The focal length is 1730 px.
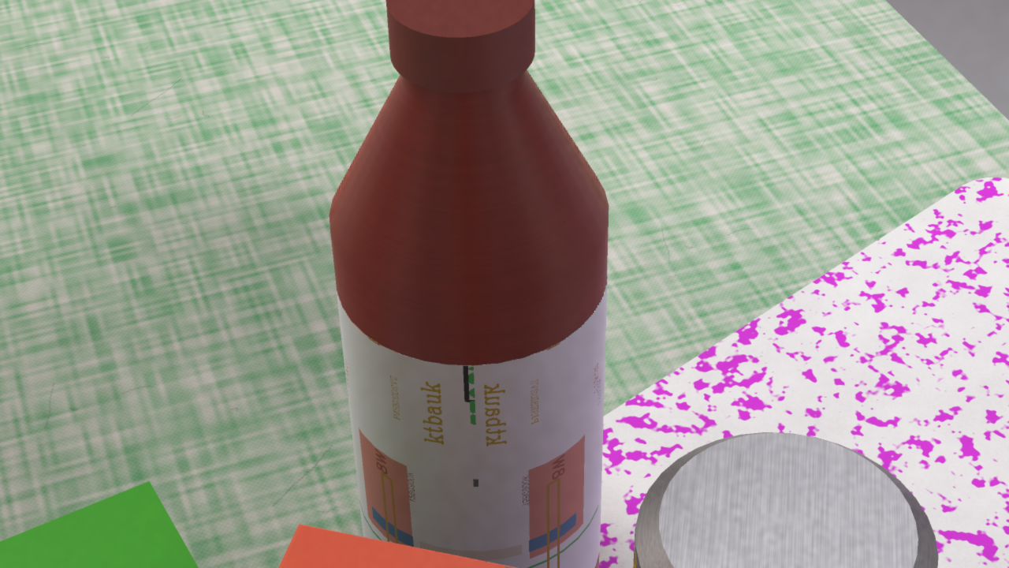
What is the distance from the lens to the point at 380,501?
41.6 cm

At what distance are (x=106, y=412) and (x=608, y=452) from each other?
0.150 metres

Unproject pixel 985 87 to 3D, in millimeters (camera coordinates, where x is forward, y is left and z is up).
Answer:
(2089, -583, 237)

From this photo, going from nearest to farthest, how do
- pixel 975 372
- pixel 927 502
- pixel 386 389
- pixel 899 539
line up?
pixel 899 539
pixel 386 389
pixel 927 502
pixel 975 372

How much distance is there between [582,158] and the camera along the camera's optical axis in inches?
14.93

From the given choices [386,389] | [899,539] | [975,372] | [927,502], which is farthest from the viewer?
[975,372]

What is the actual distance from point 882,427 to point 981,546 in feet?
0.162

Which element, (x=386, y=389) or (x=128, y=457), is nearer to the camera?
(x=386, y=389)

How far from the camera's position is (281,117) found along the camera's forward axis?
0.627 m

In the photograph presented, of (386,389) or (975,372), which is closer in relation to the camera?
(386,389)

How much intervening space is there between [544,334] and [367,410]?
0.051 meters

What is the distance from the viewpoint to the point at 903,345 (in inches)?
20.88

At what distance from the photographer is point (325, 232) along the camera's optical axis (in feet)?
1.895

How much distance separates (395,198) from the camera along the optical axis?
359mm

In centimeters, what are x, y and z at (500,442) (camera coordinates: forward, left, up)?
(38.8, 0.1, -3.6)

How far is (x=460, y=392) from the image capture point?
1.237 feet

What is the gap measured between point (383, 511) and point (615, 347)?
0.136 meters

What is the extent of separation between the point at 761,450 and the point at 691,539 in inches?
1.00

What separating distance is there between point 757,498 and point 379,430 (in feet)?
0.384

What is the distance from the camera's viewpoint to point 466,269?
358 mm

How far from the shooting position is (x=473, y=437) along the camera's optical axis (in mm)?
386

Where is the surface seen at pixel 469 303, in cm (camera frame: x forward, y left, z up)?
(36.0, 0.7, -0.4)
